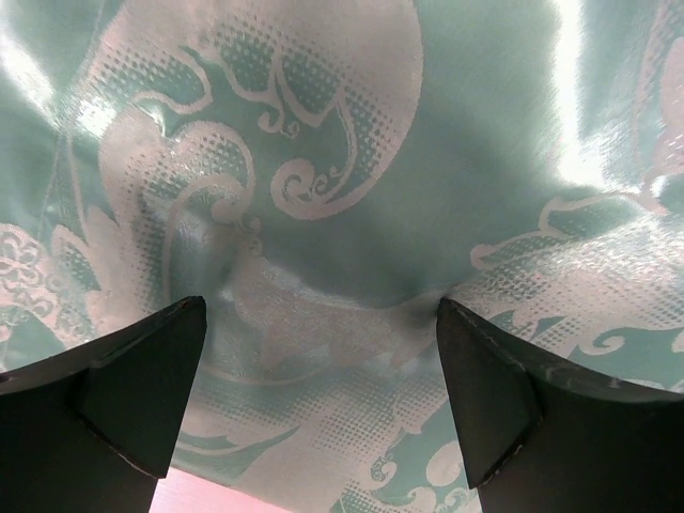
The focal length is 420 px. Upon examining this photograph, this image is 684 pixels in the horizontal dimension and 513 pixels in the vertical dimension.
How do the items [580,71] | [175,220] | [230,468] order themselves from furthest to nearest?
1. [230,468]
2. [175,220]
3. [580,71]

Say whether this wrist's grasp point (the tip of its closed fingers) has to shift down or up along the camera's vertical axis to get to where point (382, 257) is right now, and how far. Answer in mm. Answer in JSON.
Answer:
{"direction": "up", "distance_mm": 18}

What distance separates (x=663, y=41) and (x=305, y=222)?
0.352 ft

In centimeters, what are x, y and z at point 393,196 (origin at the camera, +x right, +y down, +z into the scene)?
(1.9, -2.0, 13.1)

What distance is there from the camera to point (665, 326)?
0.151 meters

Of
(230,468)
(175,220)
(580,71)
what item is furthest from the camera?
(230,468)

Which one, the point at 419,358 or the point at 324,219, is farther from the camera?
the point at 419,358

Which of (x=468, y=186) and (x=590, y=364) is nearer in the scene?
(x=468, y=186)

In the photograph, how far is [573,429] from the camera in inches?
2.49

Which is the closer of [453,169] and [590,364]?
[453,169]

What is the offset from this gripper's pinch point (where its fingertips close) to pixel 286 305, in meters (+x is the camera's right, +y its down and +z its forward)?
(-0.012, 0.000, 0.005)

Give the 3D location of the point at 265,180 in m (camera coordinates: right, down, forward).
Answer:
(-0.021, -0.025, 0.132)

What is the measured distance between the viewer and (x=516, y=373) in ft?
0.272

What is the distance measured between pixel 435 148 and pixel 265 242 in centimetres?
6.2

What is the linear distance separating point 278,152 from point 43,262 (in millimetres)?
99

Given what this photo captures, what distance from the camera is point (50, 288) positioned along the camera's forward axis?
15.8 centimetres

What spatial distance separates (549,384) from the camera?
7.3 centimetres

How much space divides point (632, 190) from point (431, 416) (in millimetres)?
113

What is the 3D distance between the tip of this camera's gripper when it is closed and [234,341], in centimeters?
3.9

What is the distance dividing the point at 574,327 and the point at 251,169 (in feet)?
0.420

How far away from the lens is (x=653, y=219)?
0.131 m

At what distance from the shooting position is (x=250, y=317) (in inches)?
6.22

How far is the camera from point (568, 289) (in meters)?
0.145

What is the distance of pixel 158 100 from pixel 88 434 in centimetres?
9.0

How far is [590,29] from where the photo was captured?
106 millimetres

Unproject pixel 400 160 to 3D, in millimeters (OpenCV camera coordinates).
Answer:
(20, -30, 126)

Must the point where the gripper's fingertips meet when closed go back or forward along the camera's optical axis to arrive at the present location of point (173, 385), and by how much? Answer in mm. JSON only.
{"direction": "back", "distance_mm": 27}
